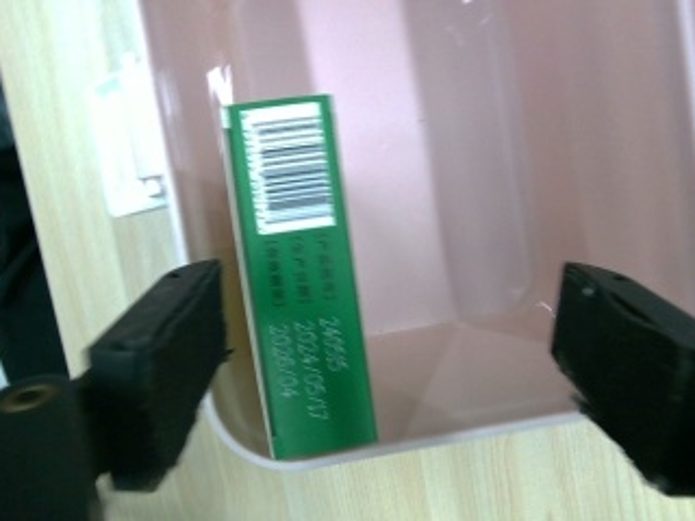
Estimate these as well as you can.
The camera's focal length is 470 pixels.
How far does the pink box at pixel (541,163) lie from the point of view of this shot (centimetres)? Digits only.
25.8
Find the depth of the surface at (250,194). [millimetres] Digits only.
122
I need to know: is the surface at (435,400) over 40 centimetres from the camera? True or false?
False
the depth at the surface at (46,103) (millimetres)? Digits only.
257
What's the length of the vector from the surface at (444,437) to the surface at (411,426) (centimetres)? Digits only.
1.2
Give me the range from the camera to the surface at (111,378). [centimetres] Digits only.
6.4
